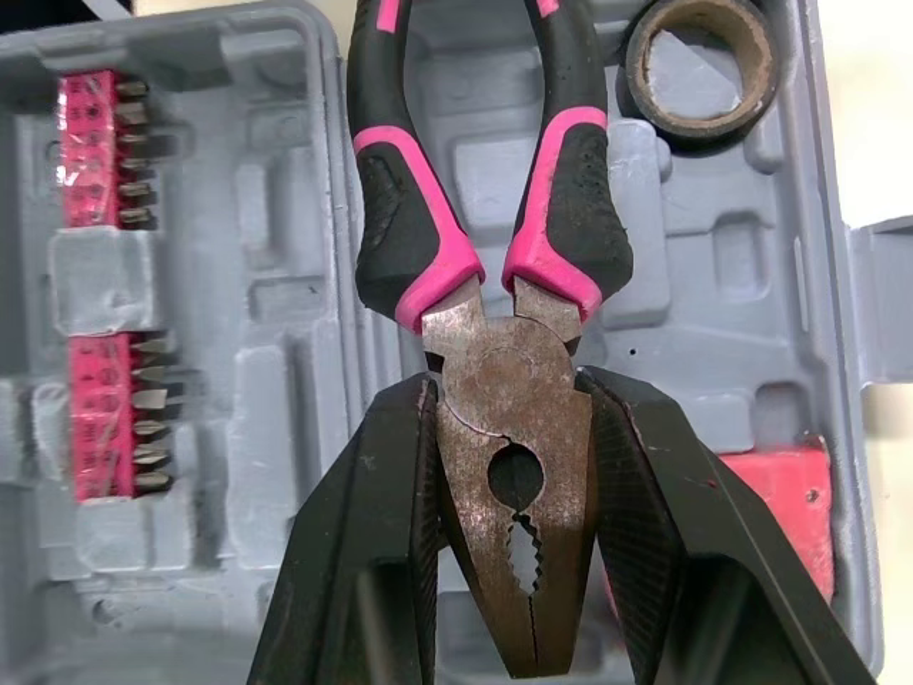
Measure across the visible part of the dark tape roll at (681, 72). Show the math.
Actual span ≈ 4.0 cm
Edges: (625, 72), (776, 72)
Apparent span = 776 - 625 = 151 px
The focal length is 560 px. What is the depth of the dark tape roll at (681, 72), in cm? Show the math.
Depth = focal length * actual span / apparent span = 560 * 4.0 / 151 = 14.8 cm
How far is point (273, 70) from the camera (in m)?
0.161
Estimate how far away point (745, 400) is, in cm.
15.1
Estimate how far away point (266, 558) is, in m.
0.155
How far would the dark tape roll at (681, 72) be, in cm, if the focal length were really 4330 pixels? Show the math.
Depth = focal length * actual span / apparent span = 4330 * 4.0 / 151 = 114.7 cm
